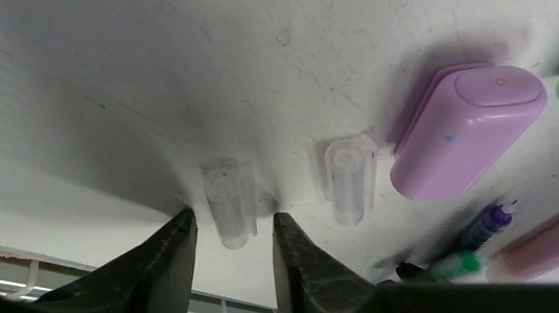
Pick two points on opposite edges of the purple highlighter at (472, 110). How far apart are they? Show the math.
Real size ≈ 4.1 cm
Endpoints: (396, 190), (515, 67)
Size in pixels = √((515 - 396)² + (190 - 67)²) = 171 px
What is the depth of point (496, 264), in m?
0.235
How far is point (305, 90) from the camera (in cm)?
9.7
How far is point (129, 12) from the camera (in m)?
0.074
